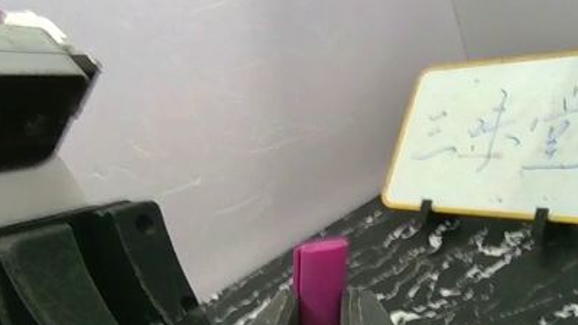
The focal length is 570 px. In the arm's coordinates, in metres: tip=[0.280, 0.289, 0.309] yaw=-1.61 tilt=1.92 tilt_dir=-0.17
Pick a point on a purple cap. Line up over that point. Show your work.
Purple cap: pixel (320, 262)
Where the gripper would land: (321, 298)
Gap right in the image: about 0.004 m
Gap up in the image: about -0.002 m
Image right, in the arm's axes = (cos(yaw), sin(yaw)) = (cos(-1.61), sin(-1.61)) = (-0.039, -0.999)
Image up, in the arm's axes = (-sin(yaw), cos(yaw)) = (0.999, -0.039)
Move = gap right * image right + gap up * image up = 0.004 * (-0.039, -0.999) + (-0.002) * (0.999, -0.039) = (-0.002, -0.004) m
New position = tip + move = (0.280, 0.289) + (-0.002, -0.004) = (0.278, 0.285) m
Distance to move = sqrt((-0.002)^2 + (-0.004)^2) = 0.004 m
Lined up already (within 0.02 m)? 0.004 < 0.02, so yes
